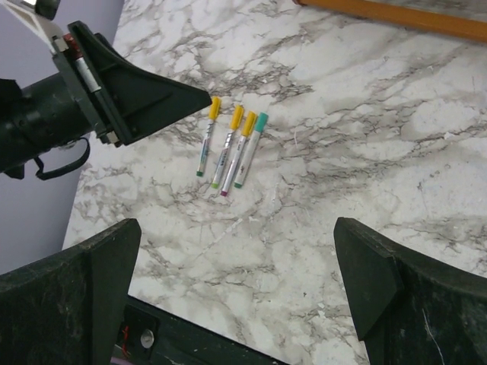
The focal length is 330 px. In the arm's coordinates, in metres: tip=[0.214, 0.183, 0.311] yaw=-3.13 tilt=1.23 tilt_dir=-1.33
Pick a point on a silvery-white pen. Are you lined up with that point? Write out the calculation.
Silvery-white pen: at (237, 114)
Going straight down, the gripper lands at: (378, 259)
Error right in the picture ≈ -0.190 m
Error up in the picture ≈ 0.239 m
Picture right, in the arm's axes = (cos(yaw), sin(yaw)) = (cos(-3.13), sin(-3.13)) = (-1.000, -0.012)
Picture up, in the arm's axes = (-sin(yaw), cos(yaw)) = (0.012, -1.000)
Move = error right × picture right + error up × picture up = -0.190 × (-1.000, -0.012) + 0.239 × (0.012, -1.000) = (0.193, -0.237) m
New position = tip + move = (0.214, 0.183) + (0.193, -0.237) = (0.407, -0.054) m
Length of the move = √(0.193² + (-0.237)²) = 0.306 m
Lined up (within 0.02 m)? 0.306 ≥ 0.02, so no
